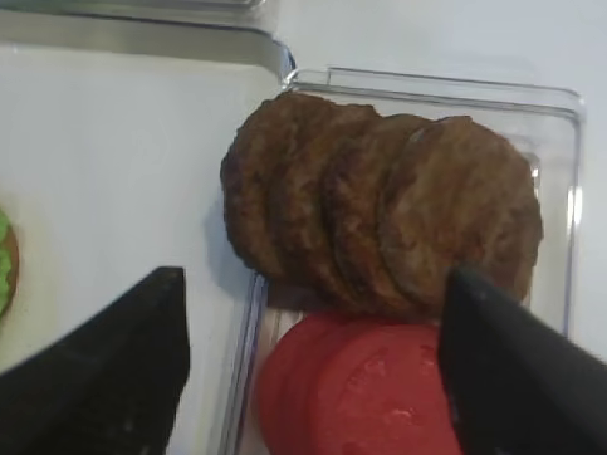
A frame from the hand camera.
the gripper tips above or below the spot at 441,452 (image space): above
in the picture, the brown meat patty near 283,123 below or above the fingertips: above
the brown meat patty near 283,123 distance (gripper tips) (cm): 14.5
